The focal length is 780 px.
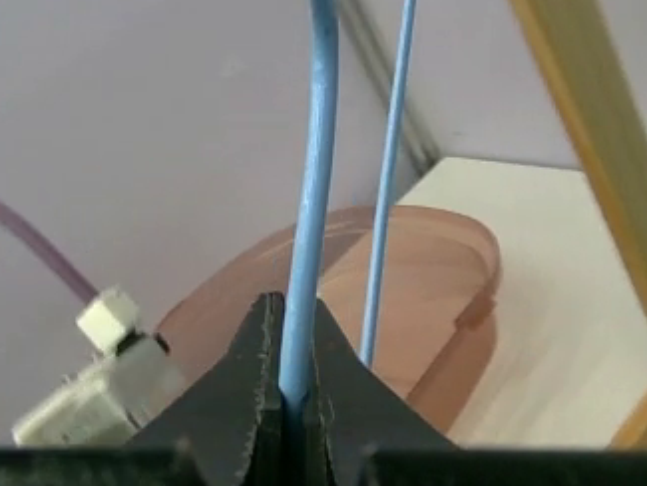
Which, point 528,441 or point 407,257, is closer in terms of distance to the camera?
point 528,441

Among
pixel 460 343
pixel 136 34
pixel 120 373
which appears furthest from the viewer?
pixel 136 34

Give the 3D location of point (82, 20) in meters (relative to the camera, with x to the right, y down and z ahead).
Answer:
(-0.256, -0.236, 0.813)

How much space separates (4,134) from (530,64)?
1.882 feet

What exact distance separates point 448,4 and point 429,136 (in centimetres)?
24.2

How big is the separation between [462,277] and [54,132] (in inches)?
17.86

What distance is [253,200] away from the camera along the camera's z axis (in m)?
0.99

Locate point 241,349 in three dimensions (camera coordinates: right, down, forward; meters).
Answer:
(-0.012, 0.015, 0.113)

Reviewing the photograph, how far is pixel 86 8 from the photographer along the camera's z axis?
811 millimetres

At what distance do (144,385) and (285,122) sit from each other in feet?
2.42

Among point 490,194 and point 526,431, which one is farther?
point 490,194

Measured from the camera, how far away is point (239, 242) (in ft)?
3.23

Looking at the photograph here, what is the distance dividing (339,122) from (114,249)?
34.9cm

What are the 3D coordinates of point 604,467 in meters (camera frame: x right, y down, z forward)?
(0.012, 0.010, 0.034)

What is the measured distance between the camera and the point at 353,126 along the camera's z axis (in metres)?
1.06

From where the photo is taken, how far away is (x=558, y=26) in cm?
41.1

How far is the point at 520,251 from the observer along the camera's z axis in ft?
2.85

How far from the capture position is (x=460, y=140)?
3.498ft

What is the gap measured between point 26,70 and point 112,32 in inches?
4.05

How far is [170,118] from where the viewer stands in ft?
2.94

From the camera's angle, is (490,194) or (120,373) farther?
(490,194)

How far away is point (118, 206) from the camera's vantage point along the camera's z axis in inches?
34.50

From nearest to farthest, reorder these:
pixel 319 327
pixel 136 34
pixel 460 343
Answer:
pixel 319 327 → pixel 460 343 → pixel 136 34
